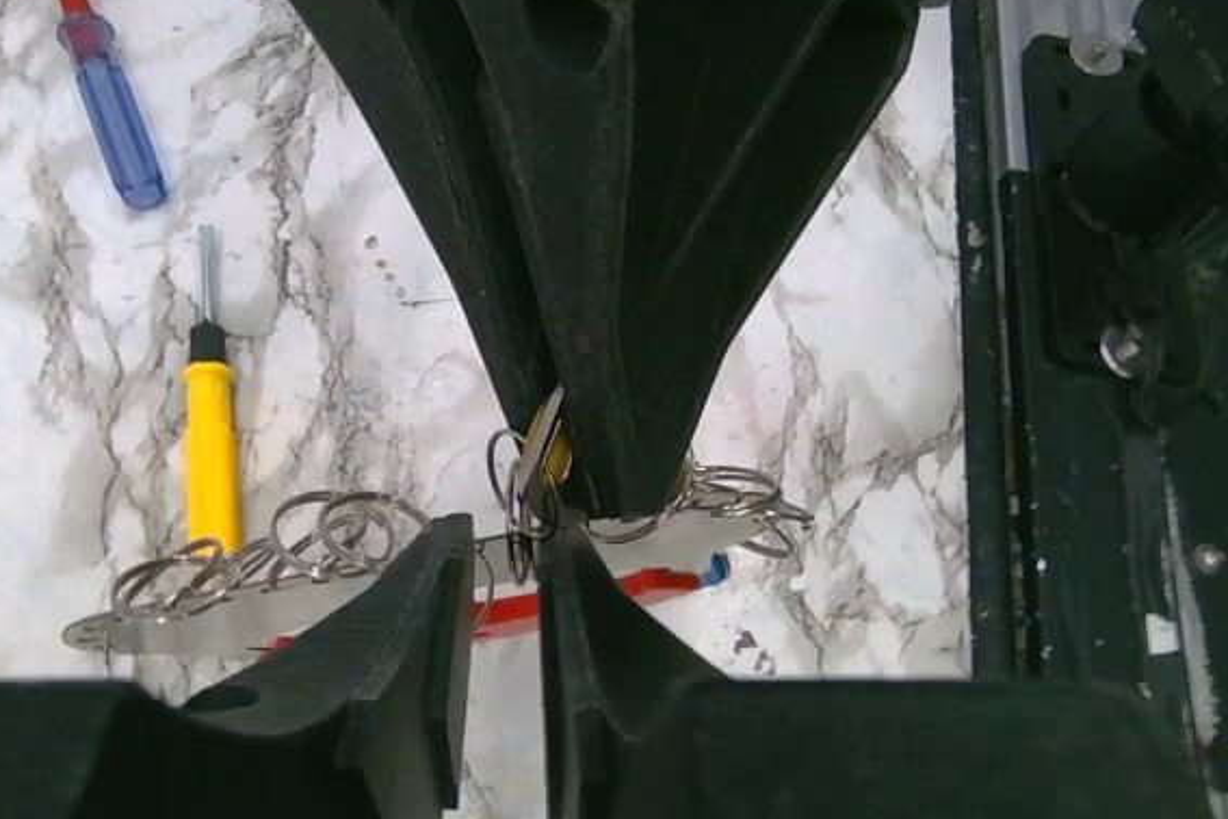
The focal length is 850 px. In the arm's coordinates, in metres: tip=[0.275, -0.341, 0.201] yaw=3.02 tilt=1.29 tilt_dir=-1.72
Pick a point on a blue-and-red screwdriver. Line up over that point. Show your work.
Blue-and-red screwdriver: at (120, 131)
Where the gripper would land: (487, 678)
Offset right in the picture ~ -0.162 m
Offset up in the picture ~ 0.221 m
Picture right, in the arm's axes = (cos(yaw), sin(yaw)) = (cos(3.02), sin(3.02)) = (-0.993, 0.121)
Picture up, in the arm's axes = (-sin(yaw), cos(yaw)) = (-0.121, -0.993)
Move = offset right * picture right + offset up * picture up = -0.162 * (-0.993, 0.121) + 0.221 * (-0.121, -0.993) = (0.134, -0.239) m
Goal = tip + move = (0.275, -0.341) + (0.134, -0.239) = (0.409, -0.580) m
Length of the move = sqrt(0.134**2 + (-0.239)**2) = 0.274 m
Lined up before the move (within 0.02 m)? 0.274 >= 0.02, so no
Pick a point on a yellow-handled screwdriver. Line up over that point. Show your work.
Yellow-handled screwdriver: at (213, 445)
Where the gripper would land: (487, 678)
Offset right in the picture ~ -0.105 m
Offset up in the picture ~ 0.082 m
Picture right, in the arm's axes = (cos(yaw), sin(yaw)) = (cos(3.02), sin(3.02)) = (-0.993, 0.121)
Picture up, in the arm's axes = (-sin(yaw), cos(yaw)) = (-0.121, -0.993)
Move = offset right * picture right + offset up * picture up = -0.105 * (-0.993, 0.121) + 0.082 * (-0.121, -0.993) = (0.094, -0.094) m
Goal = tip + move = (0.275, -0.341) + (0.094, -0.094) = (0.369, -0.435) m
Length of the move = sqrt(0.094**2 + (-0.094)**2) = 0.133 m
Lined up before the move (within 0.02 m)? 0.133 >= 0.02, so no
